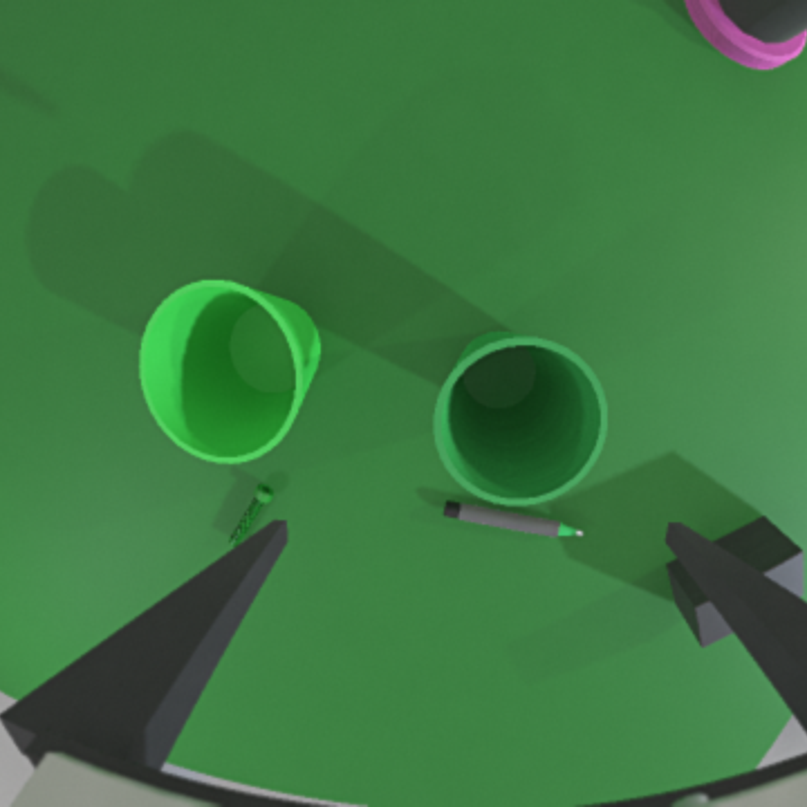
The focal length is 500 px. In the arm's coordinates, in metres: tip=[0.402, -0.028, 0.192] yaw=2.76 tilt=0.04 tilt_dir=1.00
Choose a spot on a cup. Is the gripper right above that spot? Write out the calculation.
Cup: at (518, 420)
Going straight down, the gripper lands at: (466, 390)
Error right in the picture ≈ 0.028 m
Error up in the picture ≈ -0.011 m
Picture right, in the arm's axes = (cos(yaw), sin(yaw)) = (cos(2.76), sin(2.76)) = (-0.928, 0.372)
Picture up, in the arm's axes = (-sin(yaw), cos(yaw)) = (-0.372, -0.928)
Move = error right * picture right + error up * picture up = 0.028 * (-0.928, 0.372) + (-0.011) * (-0.372, -0.928) = (-0.022, 0.021) m
Goal = tip + move = (0.402, -0.028) + (-0.022, 0.021) = (0.380, -0.007) m
Distance to move = sqrt((-0.022)^2 + 0.021^2) = 0.030 m
Lined up (within 0.02 m)? 0.030 >= 0.02, so no
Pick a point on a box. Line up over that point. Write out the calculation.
Box: at (752, 548)
Going straight down, the gripper lands at: (466, 390)
Error right in the picture ≈ 0.203 m
Error up in the picture ≈ -0.102 m
Picture right, in the arm's axes = (cos(yaw), sin(yaw)) = (cos(2.76), sin(2.76)) = (-0.928, 0.372)
Picture up, in the arm's axes = (-sin(yaw), cos(yaw)) = (-0.372, -0.928)
Move = error right * picture right + error up * picture up = 0.203 * (-0.928, 0.372) + (-0.102) * (-0.372, -0.928) = (-0.150, 0.170) m
Goal = tip + move = (0.402, -0.028) + (-0.150, 0.170) = (0.252, 0.142) m
Distance to move = sqrt((-0.150)^2 + 0.170^2) = 0.227 m
Lined up to begin with (within 0.02 m)? 0.227 >= 0.02, so no
